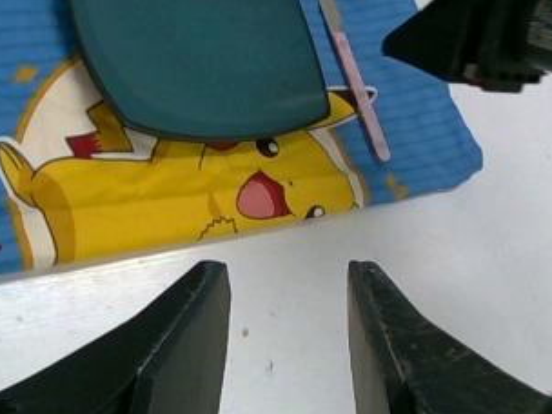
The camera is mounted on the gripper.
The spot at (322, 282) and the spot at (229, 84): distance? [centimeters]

Approx. 15.1 centimeters

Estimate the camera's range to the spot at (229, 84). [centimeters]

Approx. 49.0 centimeters

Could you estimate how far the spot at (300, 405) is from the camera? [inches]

Approx. 17.8 inches

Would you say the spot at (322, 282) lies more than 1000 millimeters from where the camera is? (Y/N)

N

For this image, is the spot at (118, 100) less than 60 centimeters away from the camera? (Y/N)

Y

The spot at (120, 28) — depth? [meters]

Approx. 0.459 meters

